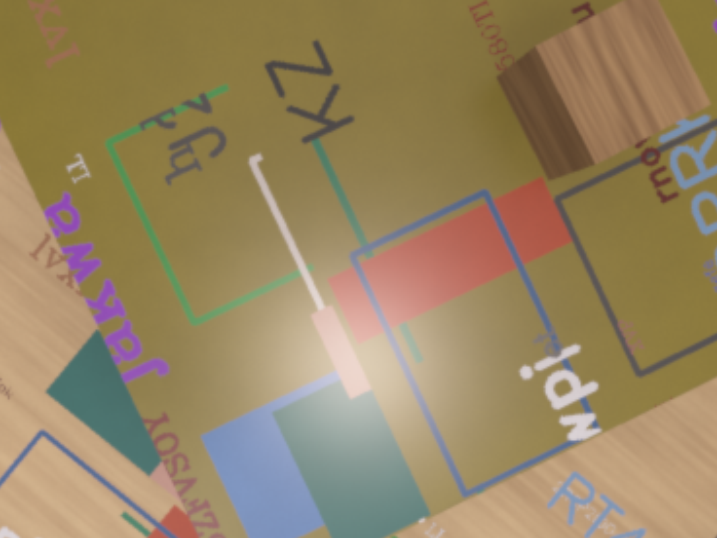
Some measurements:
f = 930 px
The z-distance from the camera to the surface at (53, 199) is 23 centimetres.
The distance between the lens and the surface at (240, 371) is 23 centimetres.
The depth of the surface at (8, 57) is 23 centimetres.
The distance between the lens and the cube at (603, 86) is 22 centimetres.
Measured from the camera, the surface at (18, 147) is 23 centimetres away.
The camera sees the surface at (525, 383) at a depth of 24 centimetres.
